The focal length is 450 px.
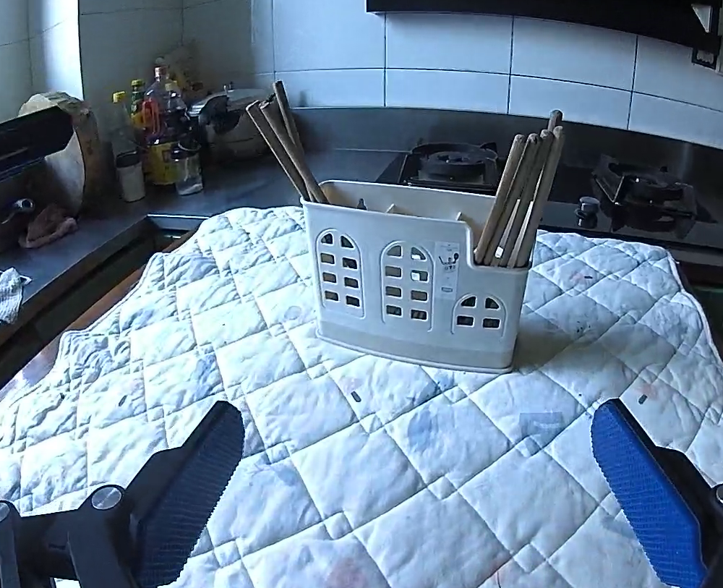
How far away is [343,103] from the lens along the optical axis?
1.162 m

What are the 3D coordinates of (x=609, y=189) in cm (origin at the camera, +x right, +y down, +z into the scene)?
(52.6, -22.5, 82.7)

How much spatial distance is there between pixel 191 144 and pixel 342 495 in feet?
2.821

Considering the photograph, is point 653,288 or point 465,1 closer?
point 653,288

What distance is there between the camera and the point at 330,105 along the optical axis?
46.30 inches

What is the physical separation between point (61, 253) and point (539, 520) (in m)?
0.873

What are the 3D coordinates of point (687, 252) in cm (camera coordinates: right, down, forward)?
(56.0, -6.9, 61.7)

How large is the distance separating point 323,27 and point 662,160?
987mm

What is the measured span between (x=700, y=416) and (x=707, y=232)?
587 millimetres

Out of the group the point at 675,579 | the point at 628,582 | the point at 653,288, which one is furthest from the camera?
the point at 653,288

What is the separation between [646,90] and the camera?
0.890 meters

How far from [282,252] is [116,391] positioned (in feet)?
0.996

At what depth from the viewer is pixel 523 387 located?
366 millimetres

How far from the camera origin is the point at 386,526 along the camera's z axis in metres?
0.265

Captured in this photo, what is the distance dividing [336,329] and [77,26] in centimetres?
102.3

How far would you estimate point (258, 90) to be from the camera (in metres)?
1.087

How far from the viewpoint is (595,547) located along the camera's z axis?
8.96 inches

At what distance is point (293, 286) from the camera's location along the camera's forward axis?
0.532 metres

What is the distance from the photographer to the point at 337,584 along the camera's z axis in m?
0.228

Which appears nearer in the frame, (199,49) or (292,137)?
(292,137)

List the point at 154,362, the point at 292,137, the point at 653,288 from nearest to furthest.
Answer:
the point at 292,137
the point at 154,362
the point at 653,288

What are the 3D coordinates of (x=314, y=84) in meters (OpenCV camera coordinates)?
(-0.143, -0.584, 1.155)
